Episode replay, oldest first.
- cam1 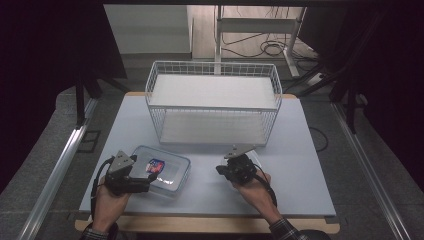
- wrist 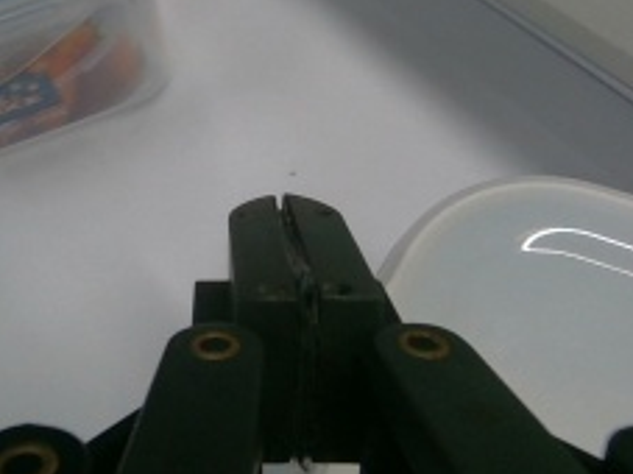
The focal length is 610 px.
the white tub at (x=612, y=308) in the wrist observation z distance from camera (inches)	7
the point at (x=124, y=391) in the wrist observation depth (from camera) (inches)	6
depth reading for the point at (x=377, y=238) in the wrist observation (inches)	7
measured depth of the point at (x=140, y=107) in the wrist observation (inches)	8
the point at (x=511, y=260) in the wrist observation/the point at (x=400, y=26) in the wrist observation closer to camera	point at (x=511, y=260) in the wrist observation
